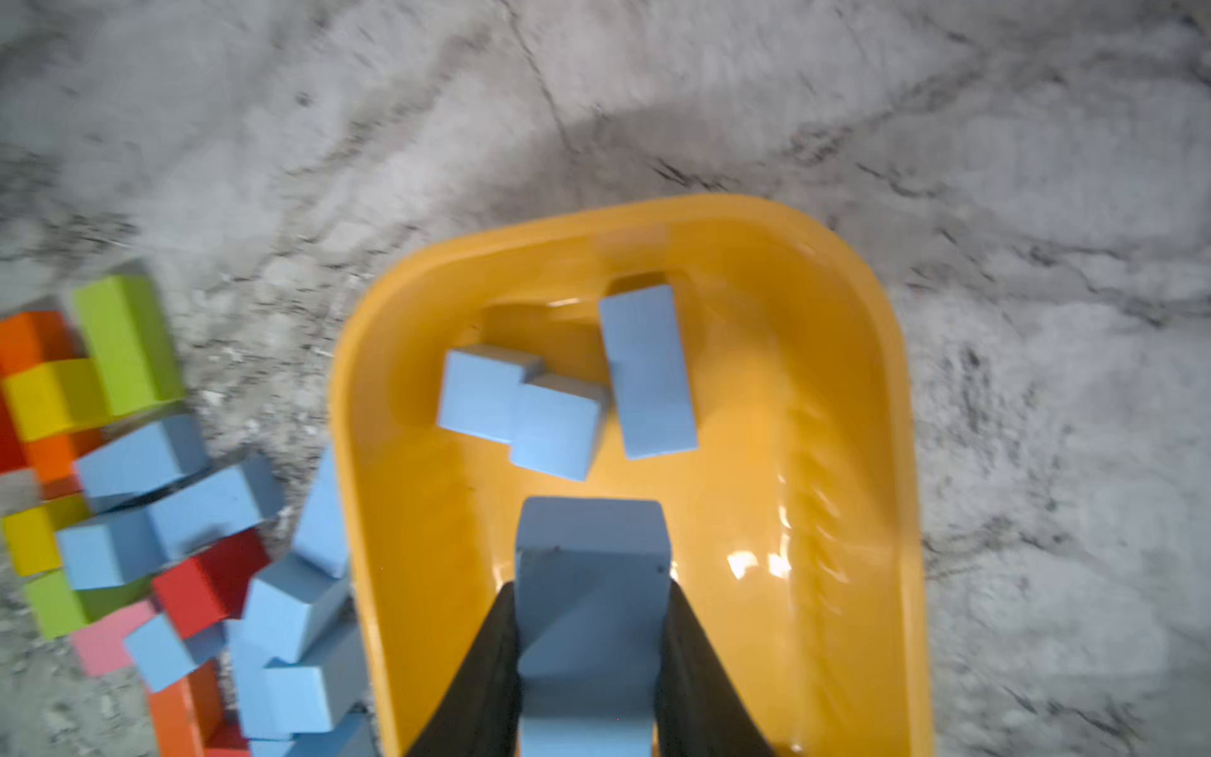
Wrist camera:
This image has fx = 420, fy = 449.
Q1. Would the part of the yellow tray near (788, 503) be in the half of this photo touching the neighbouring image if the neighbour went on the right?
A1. yes

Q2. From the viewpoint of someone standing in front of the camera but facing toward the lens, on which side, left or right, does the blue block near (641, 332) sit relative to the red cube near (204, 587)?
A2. left

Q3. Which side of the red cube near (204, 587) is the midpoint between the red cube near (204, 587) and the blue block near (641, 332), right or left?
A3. right

